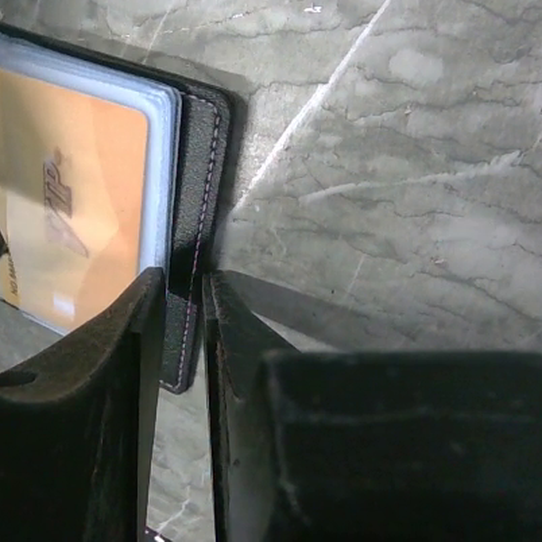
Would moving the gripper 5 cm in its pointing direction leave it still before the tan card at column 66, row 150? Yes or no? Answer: no
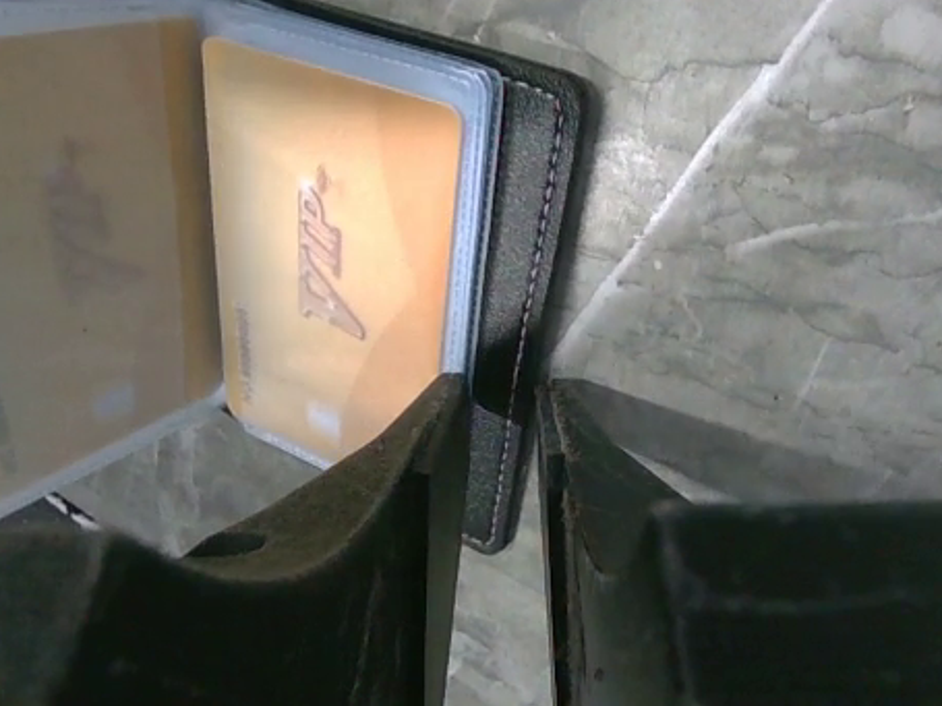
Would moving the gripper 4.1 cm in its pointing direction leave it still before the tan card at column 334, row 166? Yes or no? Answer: no
